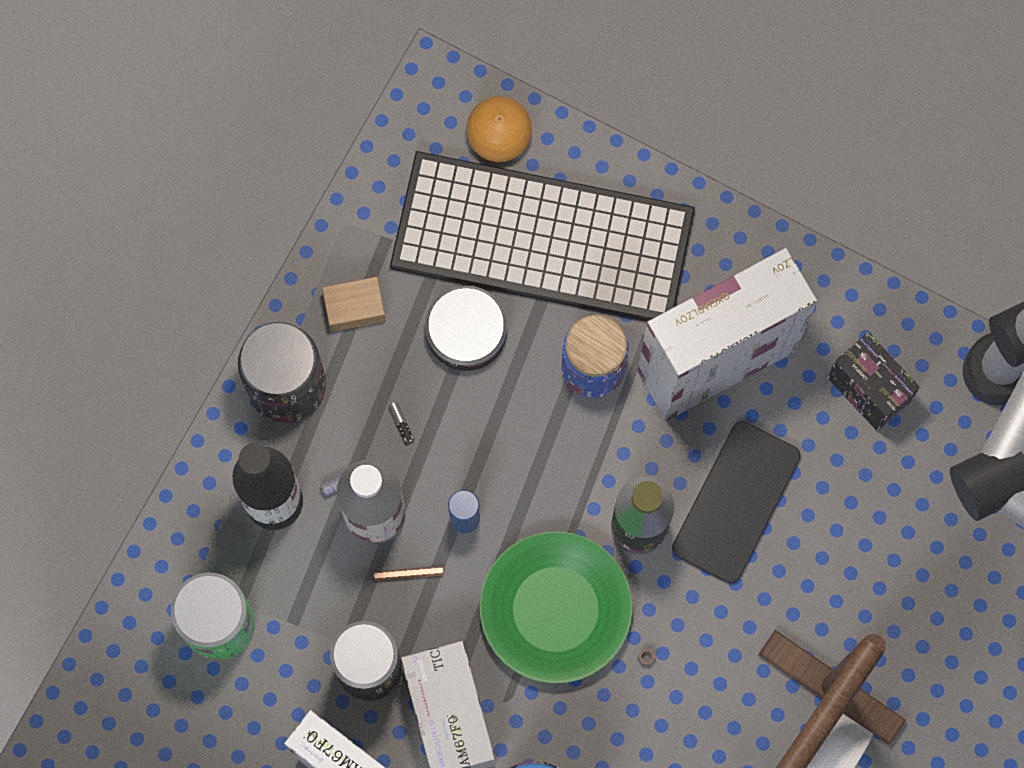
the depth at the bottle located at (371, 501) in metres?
2.68 m
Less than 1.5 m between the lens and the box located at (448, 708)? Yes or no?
No
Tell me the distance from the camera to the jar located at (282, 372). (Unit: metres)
2.76 m
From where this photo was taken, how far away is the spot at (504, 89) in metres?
2.95 m
